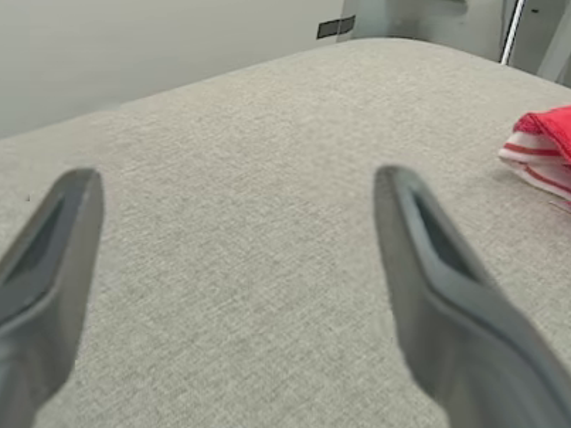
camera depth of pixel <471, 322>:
8.3 cm.
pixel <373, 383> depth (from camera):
24.4 cm.
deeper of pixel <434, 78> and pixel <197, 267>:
Pixel <434, 78>.
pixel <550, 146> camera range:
39.1 cm.
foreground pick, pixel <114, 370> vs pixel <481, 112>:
Pixel <114, 370>.
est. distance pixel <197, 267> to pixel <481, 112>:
26.5 cm.
